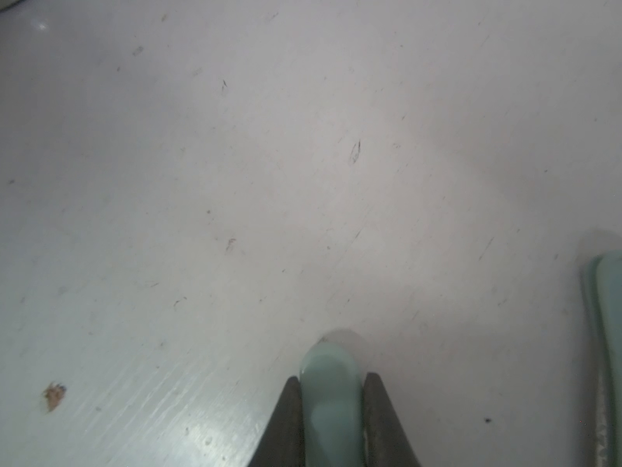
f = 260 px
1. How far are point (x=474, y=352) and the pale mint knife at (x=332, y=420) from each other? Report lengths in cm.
5.8 cm.
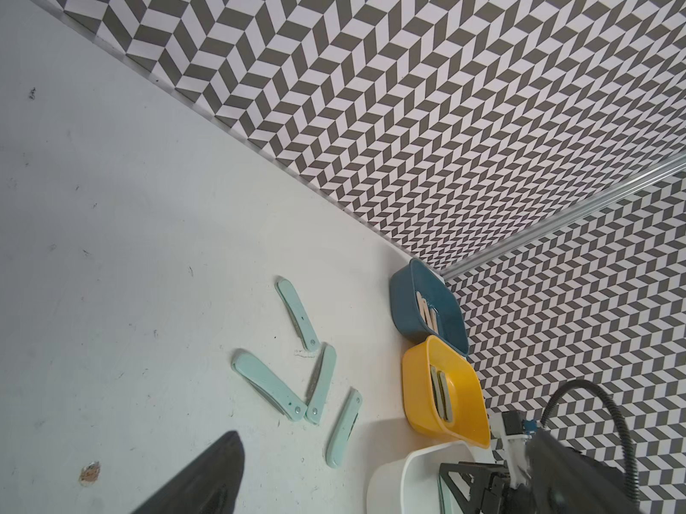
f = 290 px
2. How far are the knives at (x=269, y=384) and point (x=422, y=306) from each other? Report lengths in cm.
46.3 cm.
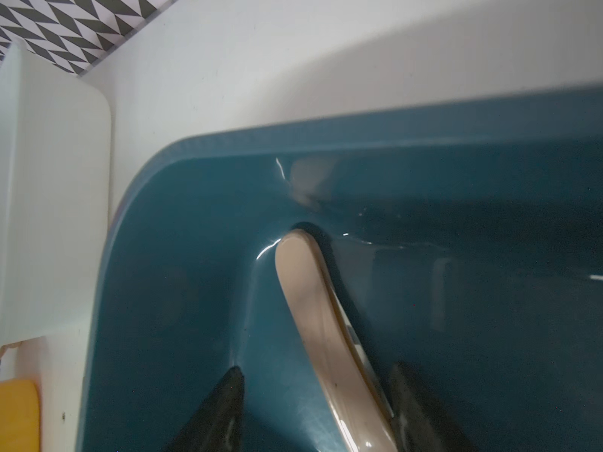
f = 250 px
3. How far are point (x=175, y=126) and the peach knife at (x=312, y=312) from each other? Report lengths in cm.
16.4 cm.
